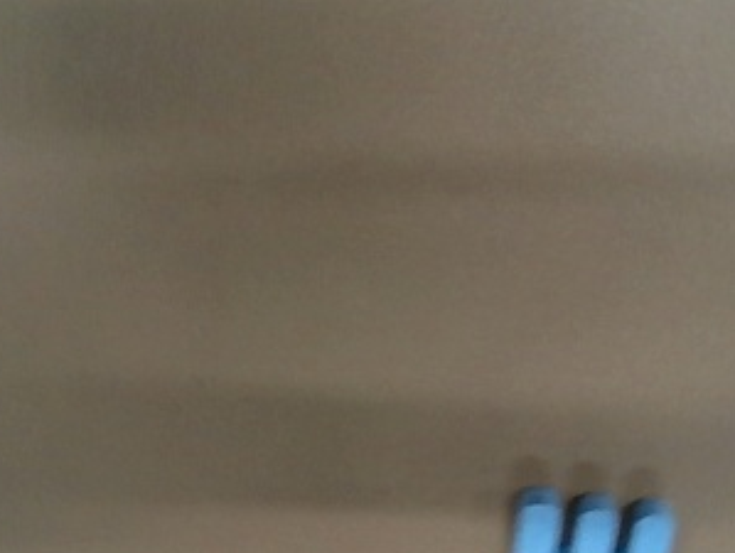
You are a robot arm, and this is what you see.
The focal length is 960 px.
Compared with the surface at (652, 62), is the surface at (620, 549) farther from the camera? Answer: Yep.
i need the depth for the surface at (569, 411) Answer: 229 millimetres or so.
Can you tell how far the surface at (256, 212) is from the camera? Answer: That's 219 millimetres.
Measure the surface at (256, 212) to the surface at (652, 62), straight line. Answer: Straight line: 90 millimetres.
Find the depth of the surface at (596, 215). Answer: It's about 211 millimetres away.
